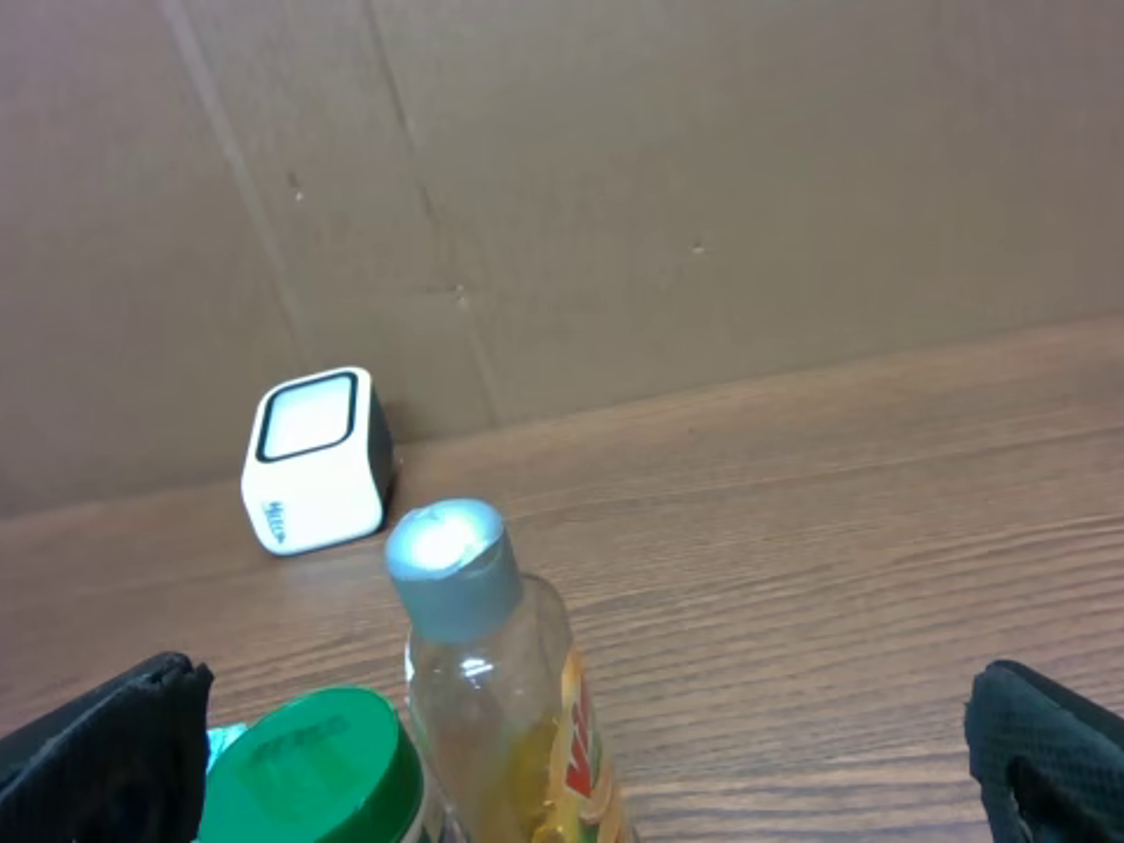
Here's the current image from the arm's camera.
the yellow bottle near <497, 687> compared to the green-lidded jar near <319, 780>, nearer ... yellow bottle
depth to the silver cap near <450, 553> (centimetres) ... 18.4
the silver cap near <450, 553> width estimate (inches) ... 1.1
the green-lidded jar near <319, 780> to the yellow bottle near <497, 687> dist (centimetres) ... 8.5
